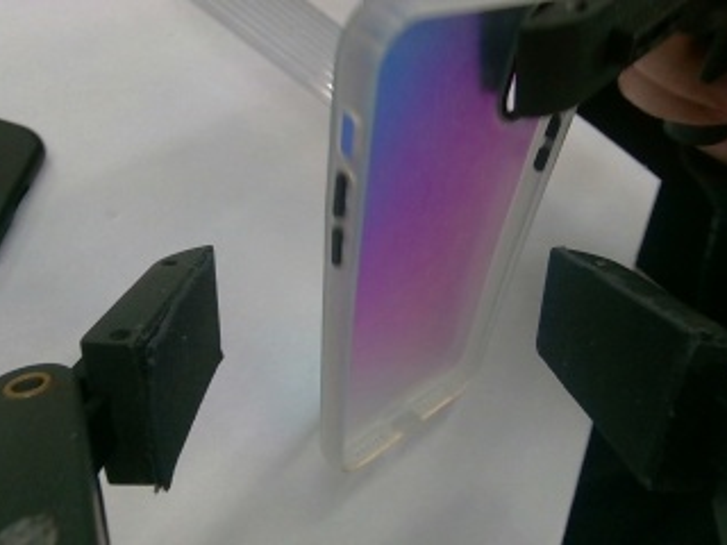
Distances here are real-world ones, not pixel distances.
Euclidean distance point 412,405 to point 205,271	6.2 in.
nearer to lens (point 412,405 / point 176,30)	Point 412,405.
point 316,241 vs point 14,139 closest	Point 14,139.
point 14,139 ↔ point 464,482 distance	9.8 in.
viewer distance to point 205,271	3.7 in.
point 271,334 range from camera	8.6 in.
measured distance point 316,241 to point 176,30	6.8 in.
